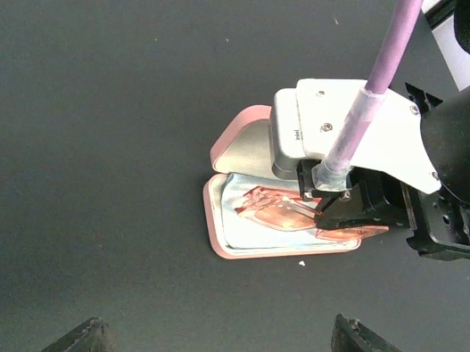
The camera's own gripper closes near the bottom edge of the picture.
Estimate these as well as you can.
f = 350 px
Operator: Current distance from fingertips to the pink case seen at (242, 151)? Round it. Write numbers in words.
Robot: Nineteen centimetres
